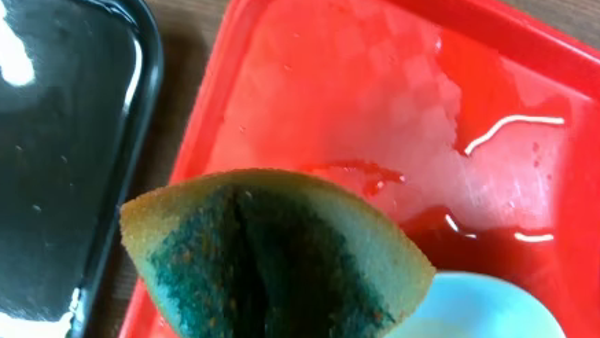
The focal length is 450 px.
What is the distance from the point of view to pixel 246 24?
171 mm

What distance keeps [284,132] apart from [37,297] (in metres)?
0.127

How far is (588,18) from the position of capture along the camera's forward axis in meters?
0.221

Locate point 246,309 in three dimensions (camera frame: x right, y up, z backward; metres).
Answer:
(-0.009, -0.022, -0.069)

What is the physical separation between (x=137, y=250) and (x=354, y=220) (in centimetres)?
3.7

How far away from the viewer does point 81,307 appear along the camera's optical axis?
18.6 centimetres

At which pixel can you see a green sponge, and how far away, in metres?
[275,271], 0.071 metres

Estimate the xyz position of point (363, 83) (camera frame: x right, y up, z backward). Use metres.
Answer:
(0.027, 0.037, -0.197)

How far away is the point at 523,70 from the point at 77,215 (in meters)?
0.211

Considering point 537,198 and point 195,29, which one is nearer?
point 195,29

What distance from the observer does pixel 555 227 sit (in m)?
0.245

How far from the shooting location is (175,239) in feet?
0.236

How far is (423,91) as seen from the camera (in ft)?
0.675

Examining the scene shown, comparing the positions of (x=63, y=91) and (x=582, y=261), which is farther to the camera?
(x=582, y=261)

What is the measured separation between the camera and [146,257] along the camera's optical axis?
7.2 centimetres

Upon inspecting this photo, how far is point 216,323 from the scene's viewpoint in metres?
0.067

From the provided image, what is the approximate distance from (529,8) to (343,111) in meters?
0.100

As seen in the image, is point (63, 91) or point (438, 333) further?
point (438, 333)
